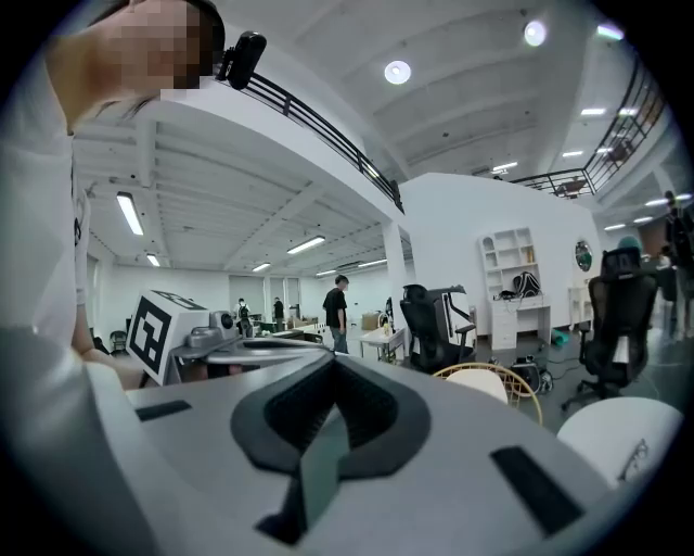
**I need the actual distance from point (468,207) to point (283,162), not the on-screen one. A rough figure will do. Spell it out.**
Ten feet.

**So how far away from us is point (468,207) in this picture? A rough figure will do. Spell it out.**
Eight feet.

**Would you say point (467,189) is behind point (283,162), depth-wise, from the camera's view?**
Yes.

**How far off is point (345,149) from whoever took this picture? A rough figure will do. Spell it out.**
Seven feet.

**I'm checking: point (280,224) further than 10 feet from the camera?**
No.

